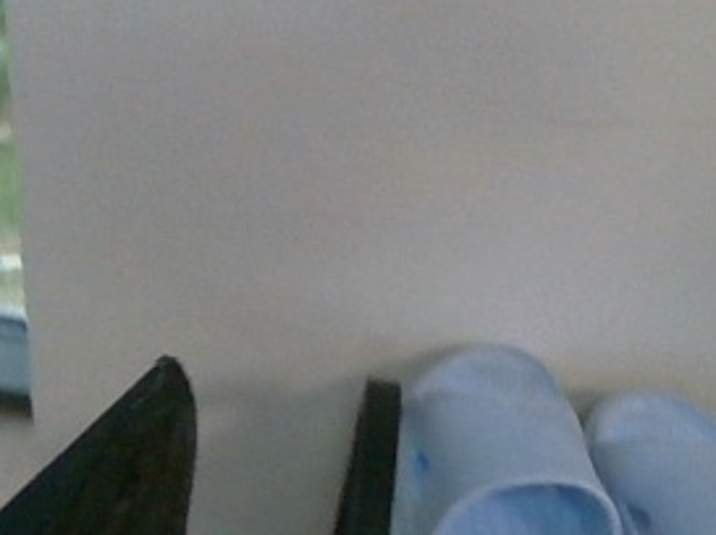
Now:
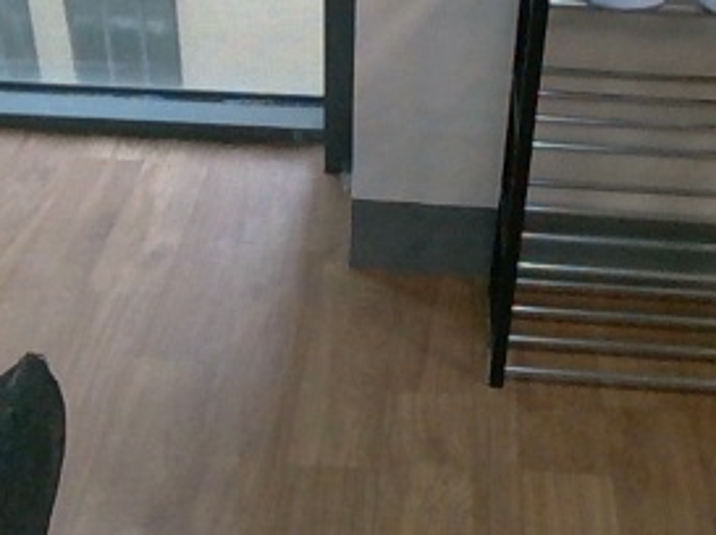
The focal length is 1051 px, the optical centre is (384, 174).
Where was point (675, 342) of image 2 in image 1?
hidden
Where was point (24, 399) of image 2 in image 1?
on the gripper
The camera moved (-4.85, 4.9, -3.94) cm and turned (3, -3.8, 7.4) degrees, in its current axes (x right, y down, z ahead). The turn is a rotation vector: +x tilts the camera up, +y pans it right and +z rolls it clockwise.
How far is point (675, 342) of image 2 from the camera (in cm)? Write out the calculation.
Same point in image 1: hidden, so can't triangulate
Depth ≈ 125.1 cm
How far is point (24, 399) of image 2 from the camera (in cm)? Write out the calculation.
Same point in image 1: it moves with the camera, so can't triangulate
Depth ≈ 9.2 cm
